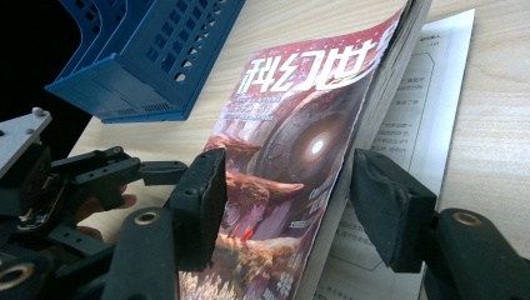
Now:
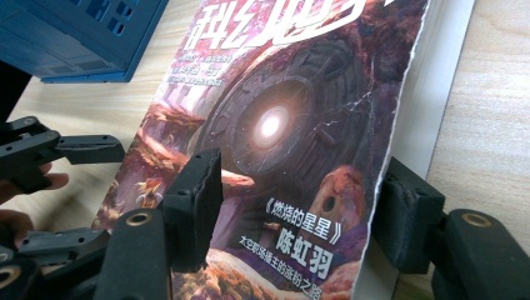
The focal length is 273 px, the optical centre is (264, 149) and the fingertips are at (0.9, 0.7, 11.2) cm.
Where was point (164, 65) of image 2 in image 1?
[218, 106]
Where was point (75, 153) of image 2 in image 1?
[152, 175]
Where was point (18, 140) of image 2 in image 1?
[107, 165]
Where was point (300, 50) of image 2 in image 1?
[340, 94]
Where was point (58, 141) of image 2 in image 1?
[140, 166]
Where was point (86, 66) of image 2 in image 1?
[150, 108]
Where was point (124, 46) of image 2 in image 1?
[184, 92]
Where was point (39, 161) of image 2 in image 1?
[122, 182]
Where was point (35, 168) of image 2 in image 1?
[117, 188]
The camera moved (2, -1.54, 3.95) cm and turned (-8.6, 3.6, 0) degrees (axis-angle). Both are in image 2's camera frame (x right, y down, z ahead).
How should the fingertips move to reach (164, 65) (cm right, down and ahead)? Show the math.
Match in image 1: (218, 106)
Lens distortion: small
Without the rotation = (218, 106) rotated by (8.6, -3.6, 0) degrees = (198, 62)
Shift in x = 198 - 164 = 34 px
Pixels from centre = 198 - 264 = -66 px
Depth = (focal length * move right - pixels from centre * move ahead) / shift = (273 * 2 - (-66) * 3.95) / 34 = (546 - (-260.7)) / 34 = 806.7 / 34 = 23.7 cm
Right of the camera ≈ -8.8 cm
Down from the camera ≈ -7.4 cm
Offset = (right, down, depth) - fingertips = (-8.8, -7.4, 23.7) - (0.9, 0.7, 11.2) = (-9.7, -8.1, 12.5) cm
Would closing now pinch that exact spot? no
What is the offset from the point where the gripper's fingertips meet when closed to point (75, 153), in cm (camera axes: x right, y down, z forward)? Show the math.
Match in image 1: (152, 175)
Lens distortion: small
Without the rotation = (152, 175) rotated by (8.6, -3.6, 0) degrees = (132, 134)
Shift in x = 132 - 75 = 57 px
Pixels from centre = 132 - 264 = -132 px
Depth = (focal length * move right - pixels from centre * move ahead) / shift = (273 * 2 - (-132) * 3.95) / 57 = (546 - (-521.4)) / 57 = 1067.4 / 57 = 18.7 cm
Right of the camera ≈ -13.1 cm
Down from the camera ≈ 0.2 cm
Offset = (right, down, depth) - fingertips = (-13.1, 0.2, 18.7) - (0.9, 0.7, 11.2) = (-14.0, -0.5, 7.5) cm
Would closing now pinch that exact spot? no
